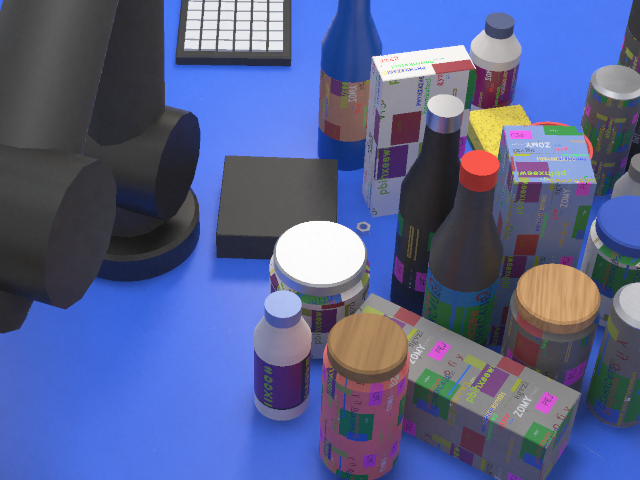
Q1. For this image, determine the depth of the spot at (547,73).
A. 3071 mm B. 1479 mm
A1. B. 1479 mm

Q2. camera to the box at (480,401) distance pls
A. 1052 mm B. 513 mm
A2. A. 1052 mm

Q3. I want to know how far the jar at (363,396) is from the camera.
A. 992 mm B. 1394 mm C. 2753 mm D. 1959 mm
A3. A. 992 mm

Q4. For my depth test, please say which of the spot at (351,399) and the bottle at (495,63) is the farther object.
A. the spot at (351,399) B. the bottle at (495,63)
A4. B. the bottle at (495,63)

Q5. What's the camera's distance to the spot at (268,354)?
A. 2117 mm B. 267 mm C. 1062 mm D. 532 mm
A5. C. 1062 mm

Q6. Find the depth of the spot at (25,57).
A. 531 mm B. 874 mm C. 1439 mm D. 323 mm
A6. B. 874 mm

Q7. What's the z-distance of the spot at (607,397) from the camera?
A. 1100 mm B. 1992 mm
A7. A. 1100 mm

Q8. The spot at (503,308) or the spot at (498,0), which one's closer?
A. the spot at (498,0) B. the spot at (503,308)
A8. B. the spot at (503,308)

